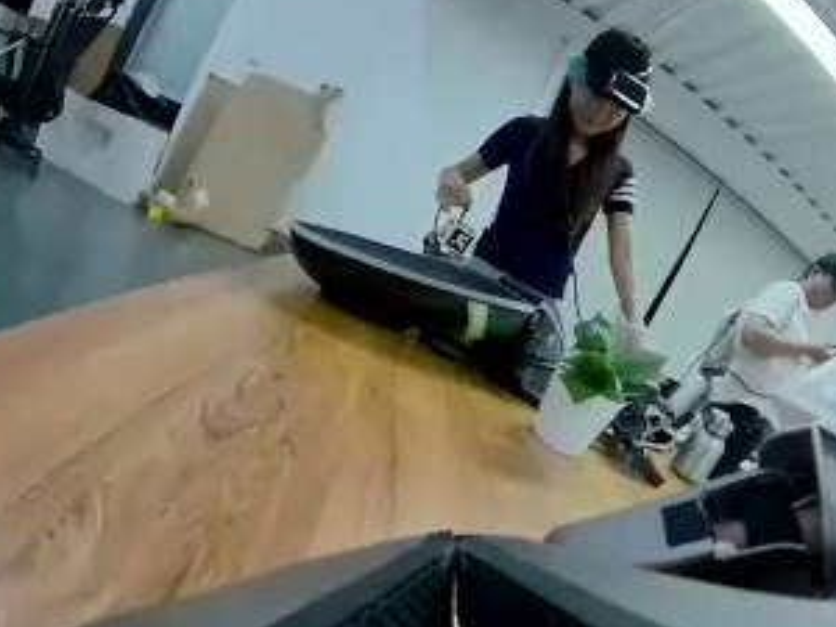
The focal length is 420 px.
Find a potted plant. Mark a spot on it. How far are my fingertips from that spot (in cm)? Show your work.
Where the fingertips would meet: at (482, 516), depth ≈ 11.0 cm
Potted plant: at (600, 372), depth ≈ 50.6 cm
Forward = object depth - fingertip depth = 50.6 - 11.0 = 39.6 cm
Right of the fingertips ≈ 17.4 cm
Down from the fingertips ≈ 0.8 cm
Distance = √(forward² + right² + down²) = √(39.6² + 17.4² + 0.8²) = 43.3 cm
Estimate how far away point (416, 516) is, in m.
0.287
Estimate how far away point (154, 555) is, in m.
0.157
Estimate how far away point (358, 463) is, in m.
0.313
